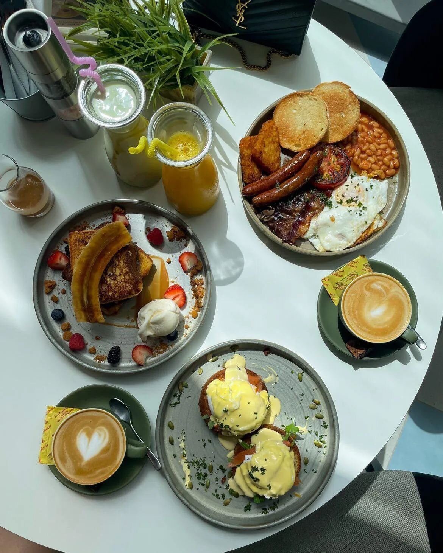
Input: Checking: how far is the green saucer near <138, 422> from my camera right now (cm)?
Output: Approximately 81.5 centimetres
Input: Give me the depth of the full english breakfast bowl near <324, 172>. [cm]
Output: Approximately 85.6 centimetres
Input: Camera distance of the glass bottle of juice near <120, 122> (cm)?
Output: Approximately 72.0 centimetres
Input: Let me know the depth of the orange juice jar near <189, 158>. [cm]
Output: Approximately 77.1 centimetres
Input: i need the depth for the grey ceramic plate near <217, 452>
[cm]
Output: Approximately 81.8 centimetres
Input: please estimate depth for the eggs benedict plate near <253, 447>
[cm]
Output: Approximately 80.1 centimetres
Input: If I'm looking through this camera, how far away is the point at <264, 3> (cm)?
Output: Approximately 82.9 centimetres
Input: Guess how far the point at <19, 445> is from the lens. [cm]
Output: Approximately 82.5 centimetres
